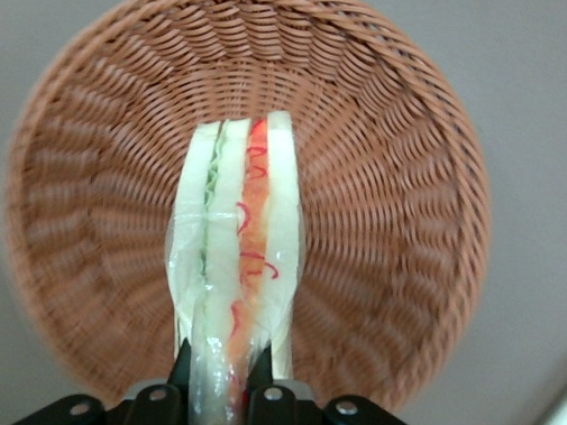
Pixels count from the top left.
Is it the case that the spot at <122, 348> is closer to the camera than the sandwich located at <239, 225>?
nope
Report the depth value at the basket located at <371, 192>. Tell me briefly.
Somewhere near 0.293 metres.
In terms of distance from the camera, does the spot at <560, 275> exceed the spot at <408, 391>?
yep
